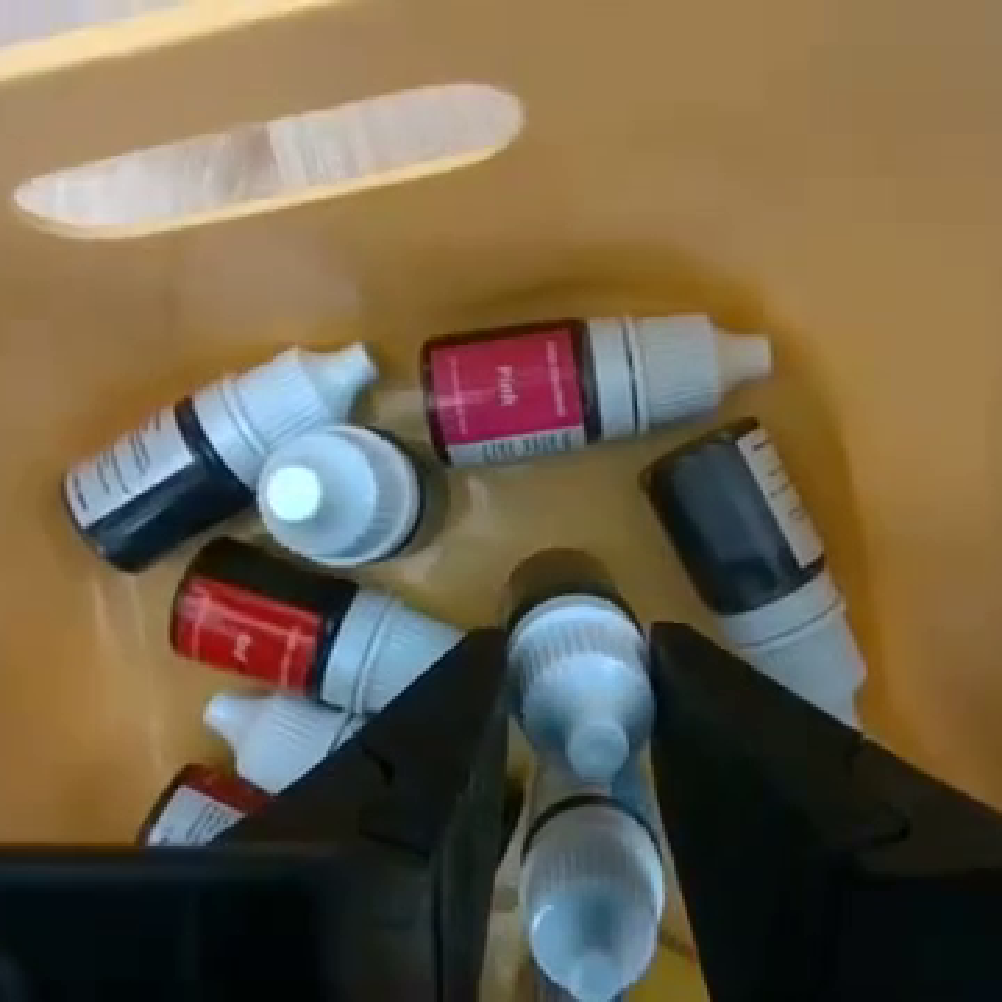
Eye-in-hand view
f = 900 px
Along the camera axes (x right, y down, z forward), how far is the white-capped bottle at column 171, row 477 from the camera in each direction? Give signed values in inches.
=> (-1.9, -0.2, 5.1)
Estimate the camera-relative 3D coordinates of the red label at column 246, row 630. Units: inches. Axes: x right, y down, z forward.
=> (-1.4, 0.7, 5.1)
